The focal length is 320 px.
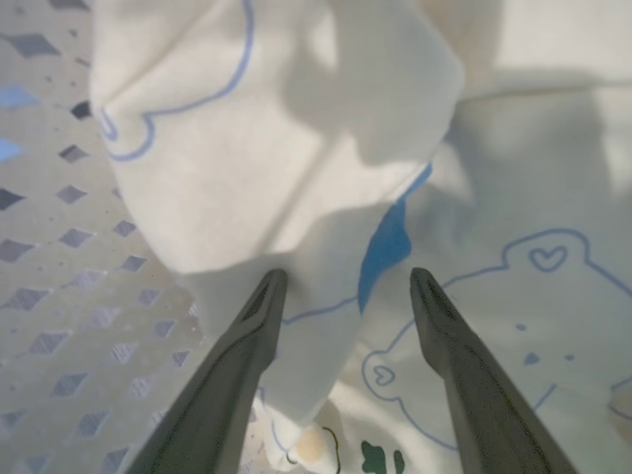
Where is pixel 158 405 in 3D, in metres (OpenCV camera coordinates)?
(-0.064, 0.069, 0.139)

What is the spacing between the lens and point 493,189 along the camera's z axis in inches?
3.95

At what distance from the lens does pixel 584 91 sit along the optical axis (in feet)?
0.270

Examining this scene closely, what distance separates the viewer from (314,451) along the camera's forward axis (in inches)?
5.67

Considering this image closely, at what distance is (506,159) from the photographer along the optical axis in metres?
0.096

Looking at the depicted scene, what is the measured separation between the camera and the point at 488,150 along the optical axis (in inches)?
3.85

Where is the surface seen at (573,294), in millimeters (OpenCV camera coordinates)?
(84, 19, 97)

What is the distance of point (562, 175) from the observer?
0.089 metres

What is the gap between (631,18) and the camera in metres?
0.067

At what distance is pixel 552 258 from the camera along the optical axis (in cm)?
9.4

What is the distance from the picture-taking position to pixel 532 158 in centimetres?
9.2

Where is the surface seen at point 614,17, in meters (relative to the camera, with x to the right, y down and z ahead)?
(0.075, -0.056, 0.068)
